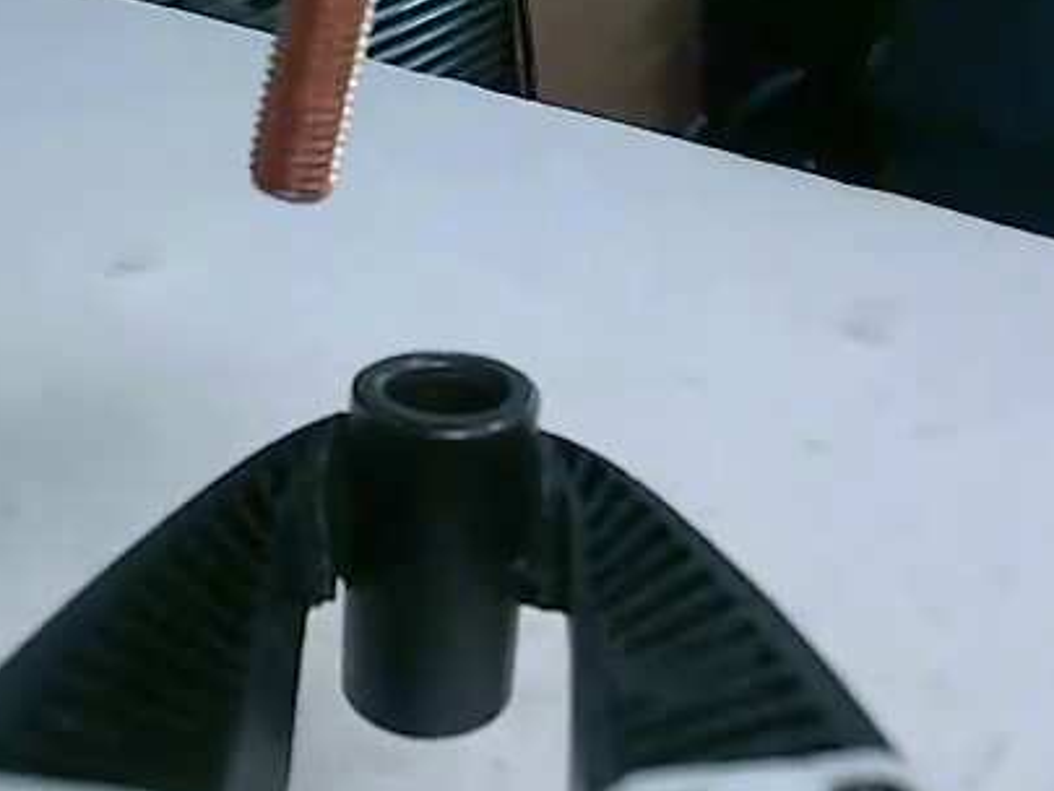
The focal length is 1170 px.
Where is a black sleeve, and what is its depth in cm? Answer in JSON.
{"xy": [435, 524], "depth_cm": 11.9}
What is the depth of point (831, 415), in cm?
34.4
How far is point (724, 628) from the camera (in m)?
0.097
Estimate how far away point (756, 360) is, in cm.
36.6
